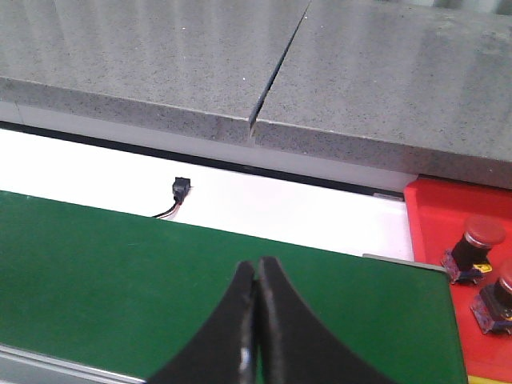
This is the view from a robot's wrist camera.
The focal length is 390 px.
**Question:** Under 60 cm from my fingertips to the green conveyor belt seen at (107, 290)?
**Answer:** yep

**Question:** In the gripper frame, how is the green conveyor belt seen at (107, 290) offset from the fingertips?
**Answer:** left 12.5 cm, down 12.7 cm and forward 17.7 cm

